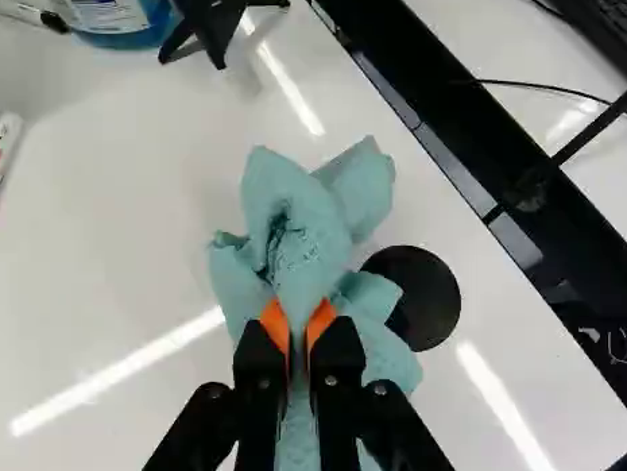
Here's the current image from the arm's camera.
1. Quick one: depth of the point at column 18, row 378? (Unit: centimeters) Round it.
That's 25 cm.
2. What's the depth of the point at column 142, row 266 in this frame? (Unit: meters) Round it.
It's 0.28 m away.
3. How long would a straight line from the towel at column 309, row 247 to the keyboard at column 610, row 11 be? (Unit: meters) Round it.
About 0.41 m apart.
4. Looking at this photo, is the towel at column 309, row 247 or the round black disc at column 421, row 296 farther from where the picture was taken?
That would be the round black disc.
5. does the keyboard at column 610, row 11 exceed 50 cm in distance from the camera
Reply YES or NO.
NO
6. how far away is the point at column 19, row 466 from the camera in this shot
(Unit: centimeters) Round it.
Roughly 23 cm.
